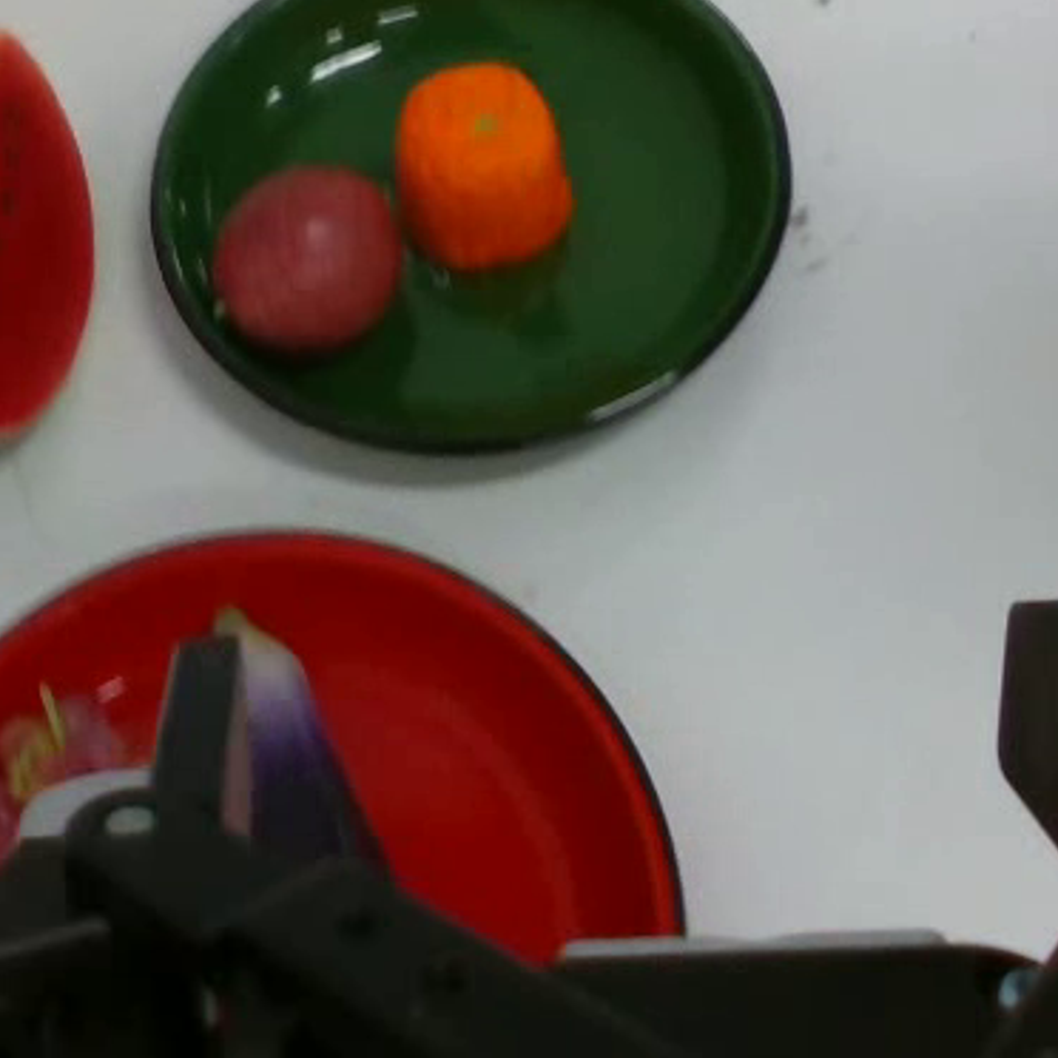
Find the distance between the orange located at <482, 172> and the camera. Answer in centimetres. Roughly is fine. around 58 centimetres
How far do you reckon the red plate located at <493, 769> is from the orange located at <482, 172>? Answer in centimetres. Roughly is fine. around 20 centimetres
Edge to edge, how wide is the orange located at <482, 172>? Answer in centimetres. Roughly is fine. around 6 centimetres
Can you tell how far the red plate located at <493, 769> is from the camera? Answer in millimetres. around 526 millimetres
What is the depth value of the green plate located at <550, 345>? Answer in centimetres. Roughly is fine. around 60 centimetres
